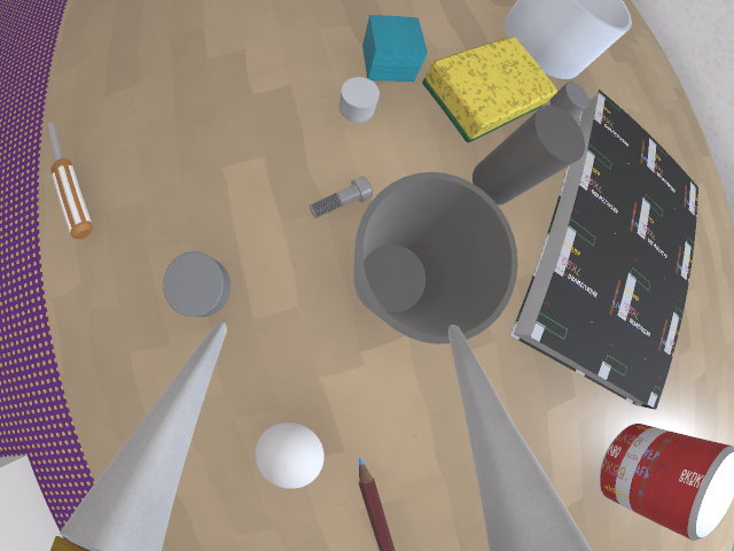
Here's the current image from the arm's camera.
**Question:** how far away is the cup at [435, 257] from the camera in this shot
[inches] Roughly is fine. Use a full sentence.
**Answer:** From where the picture was taken, the cup at [435, 257] is about 8in away.

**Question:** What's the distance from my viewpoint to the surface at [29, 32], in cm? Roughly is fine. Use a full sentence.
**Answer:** Looking through the camera, the surface at [29, 32] is about 89cm away.

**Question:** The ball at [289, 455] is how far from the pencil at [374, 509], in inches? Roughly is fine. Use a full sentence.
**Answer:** The distance separating the pencil at [374, 509] and the ball at [289, 455] is roughly 3in.

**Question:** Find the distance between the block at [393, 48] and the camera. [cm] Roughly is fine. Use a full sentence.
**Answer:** From the viewpoint of this photo, the block at [393, 48] is 21cm away.

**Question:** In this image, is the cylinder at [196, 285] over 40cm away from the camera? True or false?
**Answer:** false

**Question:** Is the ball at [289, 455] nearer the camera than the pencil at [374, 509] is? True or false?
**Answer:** true

